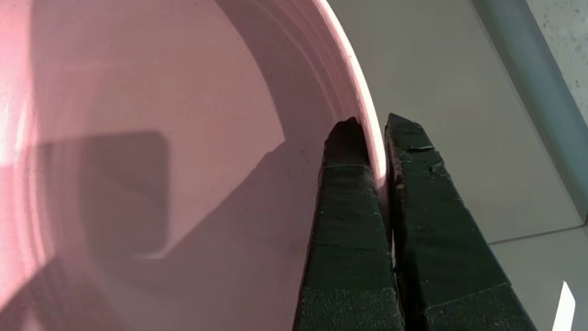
The surface at (394,45) — depth in millimeters?
Answer:
335
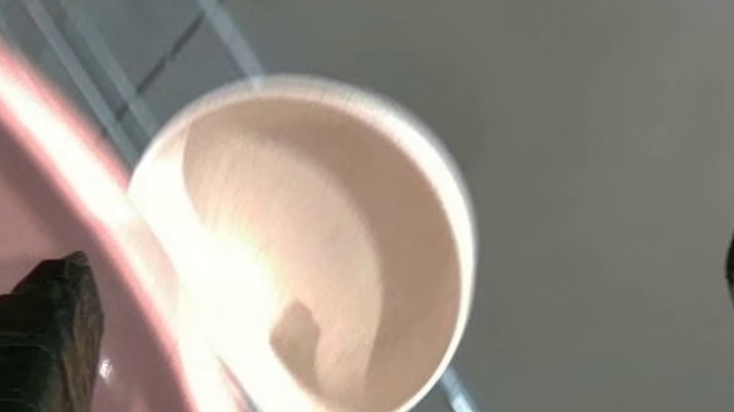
The surface at (178,168) — depth in millimeters?
Answer:
295
